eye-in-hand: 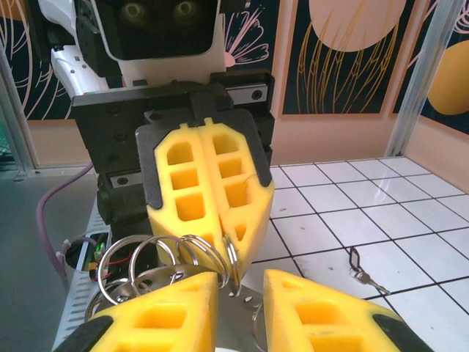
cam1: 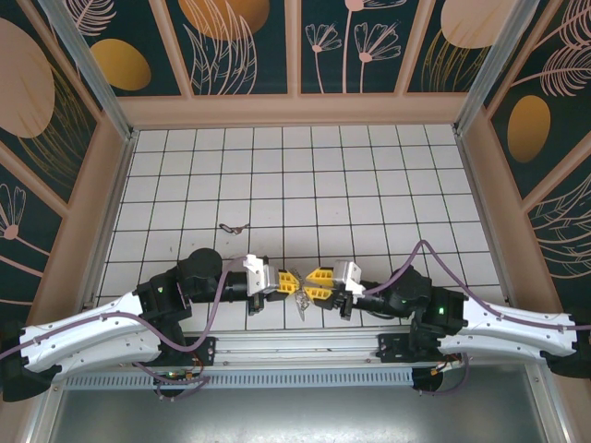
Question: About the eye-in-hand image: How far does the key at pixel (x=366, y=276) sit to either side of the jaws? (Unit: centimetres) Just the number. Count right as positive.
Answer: 20.3

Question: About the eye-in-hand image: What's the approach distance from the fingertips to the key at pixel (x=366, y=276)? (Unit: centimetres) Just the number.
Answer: 26.5

